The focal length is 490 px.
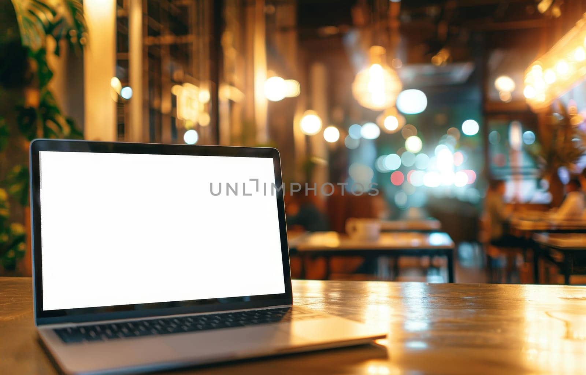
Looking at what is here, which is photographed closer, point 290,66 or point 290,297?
point 290,297

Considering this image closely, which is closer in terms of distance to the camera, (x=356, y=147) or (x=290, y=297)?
(x=290, y=297)

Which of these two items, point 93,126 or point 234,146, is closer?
point 234,146

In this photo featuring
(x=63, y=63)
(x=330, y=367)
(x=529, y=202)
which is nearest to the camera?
(x=330, y=367)

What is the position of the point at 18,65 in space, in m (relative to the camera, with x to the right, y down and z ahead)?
(-1.35, -0.60, 2.41)

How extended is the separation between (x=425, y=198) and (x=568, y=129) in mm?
9680

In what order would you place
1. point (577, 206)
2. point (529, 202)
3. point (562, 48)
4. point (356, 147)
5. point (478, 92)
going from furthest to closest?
point (356, 147)
point (478, 92)
point (529, 202)
point (562, 48)
point (577, 206)

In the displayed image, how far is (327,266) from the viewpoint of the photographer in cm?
394

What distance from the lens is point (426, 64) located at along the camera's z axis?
1134 centimetres

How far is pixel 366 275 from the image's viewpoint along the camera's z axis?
4672 millimetres

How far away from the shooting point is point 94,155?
0.78m

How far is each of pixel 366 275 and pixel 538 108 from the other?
4.14 metres

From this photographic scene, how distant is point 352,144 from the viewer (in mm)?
17250

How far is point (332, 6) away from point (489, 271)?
5.06 metres

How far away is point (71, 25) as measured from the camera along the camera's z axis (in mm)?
2305

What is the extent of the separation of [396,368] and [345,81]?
42.7 ft

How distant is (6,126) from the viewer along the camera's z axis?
2334 millimetres

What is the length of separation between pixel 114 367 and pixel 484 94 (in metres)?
10.6

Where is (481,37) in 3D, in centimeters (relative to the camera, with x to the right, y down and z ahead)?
(380, -301, 989)

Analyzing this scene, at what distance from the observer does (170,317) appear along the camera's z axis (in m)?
0.72

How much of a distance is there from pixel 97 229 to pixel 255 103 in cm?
665

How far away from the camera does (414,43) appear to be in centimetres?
1027

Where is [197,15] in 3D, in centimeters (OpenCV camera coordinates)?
(-103, -186, 534)
